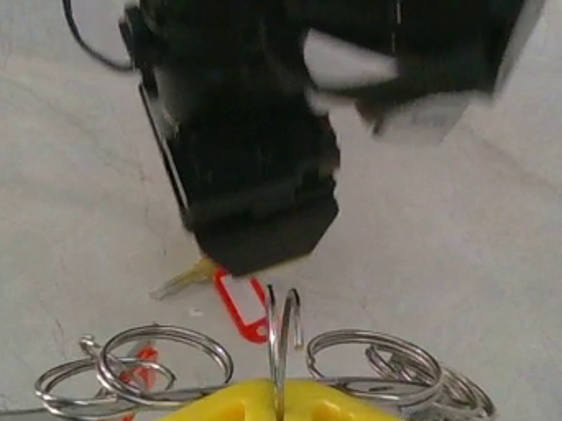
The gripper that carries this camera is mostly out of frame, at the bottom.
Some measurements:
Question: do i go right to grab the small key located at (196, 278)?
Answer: No.

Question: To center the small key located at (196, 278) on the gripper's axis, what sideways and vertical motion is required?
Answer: Left: 4.3 cm / down: 13.6 cm.

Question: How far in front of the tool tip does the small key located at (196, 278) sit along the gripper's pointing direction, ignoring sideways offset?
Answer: 22.5 cm.

